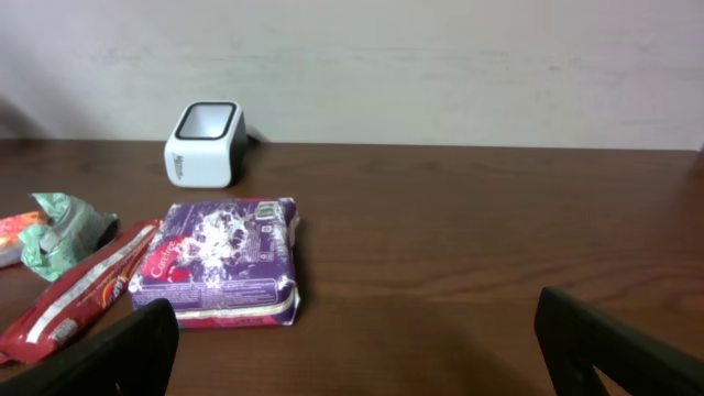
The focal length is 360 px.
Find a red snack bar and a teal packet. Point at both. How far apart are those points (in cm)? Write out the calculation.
Red snack bar: pixel (79, 296), depth ≈ 29.0 cm
Teal packet: pixel (62, 241), depth ≈ 32.2 cm
Offset in the image plane ≈ 5.8 cm
Depth offset = 32.2 - 29.0 = 3.2 cm
Total distance = √(offset in the image plane² + depth offset²) = √(5.8² + 3.2²) = 6.6 cm
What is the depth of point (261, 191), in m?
0.47
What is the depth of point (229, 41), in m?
0.53
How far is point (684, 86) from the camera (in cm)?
53.2
